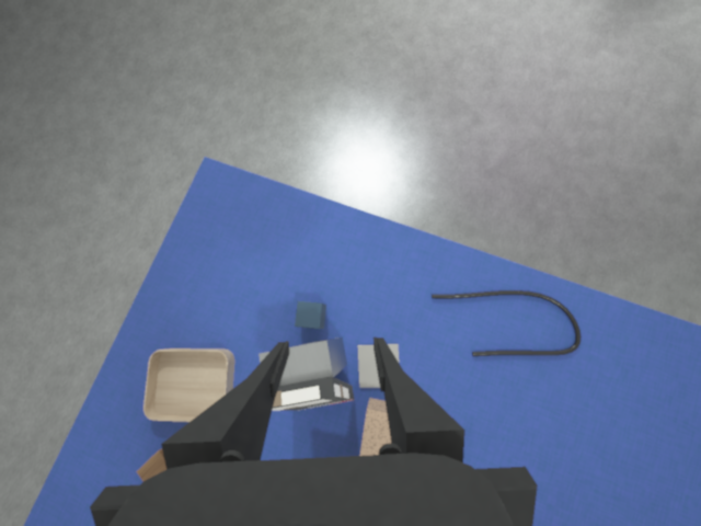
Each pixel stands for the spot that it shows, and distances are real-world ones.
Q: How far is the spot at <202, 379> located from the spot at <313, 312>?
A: Around 17 cm.
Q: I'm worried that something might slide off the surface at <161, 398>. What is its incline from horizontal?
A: Around 1°.
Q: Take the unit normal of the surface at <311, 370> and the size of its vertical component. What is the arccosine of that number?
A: Around 0°.
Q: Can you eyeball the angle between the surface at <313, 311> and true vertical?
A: Around 90°.
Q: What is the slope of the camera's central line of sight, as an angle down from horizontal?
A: Around 77°.
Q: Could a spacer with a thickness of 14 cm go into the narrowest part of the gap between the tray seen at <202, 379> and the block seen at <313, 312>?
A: No.
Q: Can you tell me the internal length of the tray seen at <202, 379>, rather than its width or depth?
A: Around 10 cm.
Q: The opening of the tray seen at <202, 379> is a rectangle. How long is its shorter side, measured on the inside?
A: Around 8 cm.
